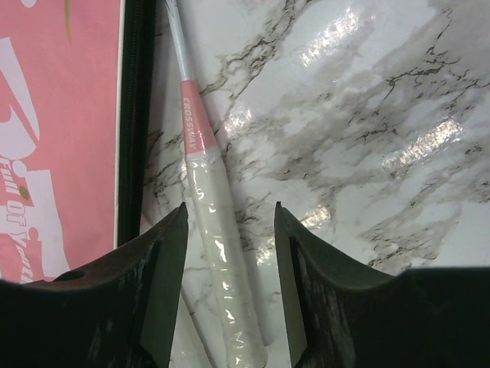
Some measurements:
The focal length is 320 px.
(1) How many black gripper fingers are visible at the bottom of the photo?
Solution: Two
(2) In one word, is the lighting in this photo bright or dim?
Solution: Dim
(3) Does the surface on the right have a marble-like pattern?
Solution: Yes, it does
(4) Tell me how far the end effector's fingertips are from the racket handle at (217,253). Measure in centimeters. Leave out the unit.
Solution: 7.8
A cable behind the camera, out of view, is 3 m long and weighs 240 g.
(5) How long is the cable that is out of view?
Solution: 3 m
